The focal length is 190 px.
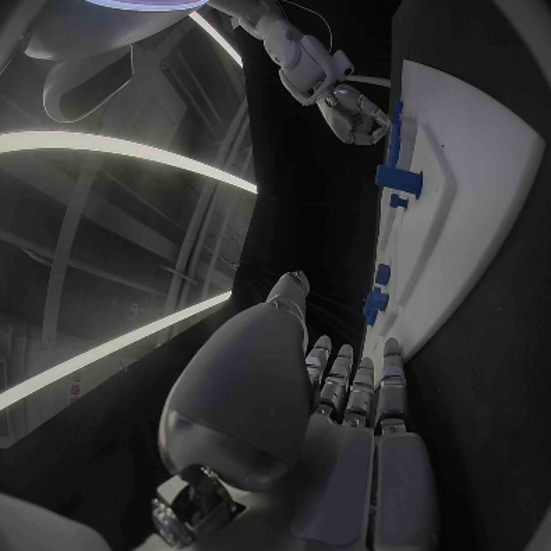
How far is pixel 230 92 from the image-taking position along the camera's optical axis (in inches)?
106.42

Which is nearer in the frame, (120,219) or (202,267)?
(120,219)

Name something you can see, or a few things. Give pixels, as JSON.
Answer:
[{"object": "board", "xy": [480, 170]}]

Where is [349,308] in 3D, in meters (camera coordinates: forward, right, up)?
(1.170, 0.483, -0.169)

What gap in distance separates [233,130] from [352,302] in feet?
8.97

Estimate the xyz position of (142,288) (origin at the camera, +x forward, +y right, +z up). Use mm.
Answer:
(2033, -1668, -96)

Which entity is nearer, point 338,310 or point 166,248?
point 338,310

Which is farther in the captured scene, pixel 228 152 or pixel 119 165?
pixel 228 152

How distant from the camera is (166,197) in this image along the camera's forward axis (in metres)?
2.13

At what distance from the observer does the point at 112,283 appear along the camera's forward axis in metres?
1.66

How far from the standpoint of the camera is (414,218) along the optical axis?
13.1cm

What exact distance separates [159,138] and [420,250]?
2.81m

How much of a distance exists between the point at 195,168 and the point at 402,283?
2026mm

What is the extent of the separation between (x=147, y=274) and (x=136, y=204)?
0.70 metres

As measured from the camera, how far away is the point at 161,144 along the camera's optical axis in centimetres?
197.8

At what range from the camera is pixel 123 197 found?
1.63m

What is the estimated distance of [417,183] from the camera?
0.391 feet

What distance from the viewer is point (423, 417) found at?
7.3 centimetres
